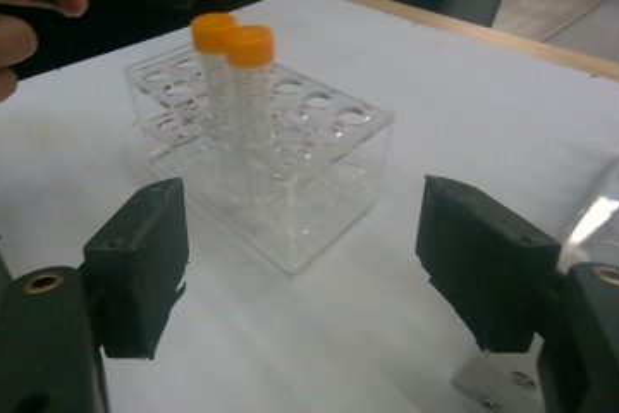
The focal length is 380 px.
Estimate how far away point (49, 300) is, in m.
0.062
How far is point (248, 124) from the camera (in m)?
0.180
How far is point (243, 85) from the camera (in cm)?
16.4
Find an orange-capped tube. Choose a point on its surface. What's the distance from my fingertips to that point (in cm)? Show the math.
Where the fingertips would meet: at (305, 228), depth ≈ 11.2 cm
Orange-capped tube: at (212, 24), depth ≈ 16.3 cm
Forward = object depth - fingertip depth = 16.3 - 11.2 = 5.1 cm
Right of the fingertips ≈ -3.7 cm
Down from the fingertips ≈ -8.6 cm
Distance = √(forward² + right² + down²) = √(5.1² + (-3.7)² + (-8.6)²) = 10.7 cm
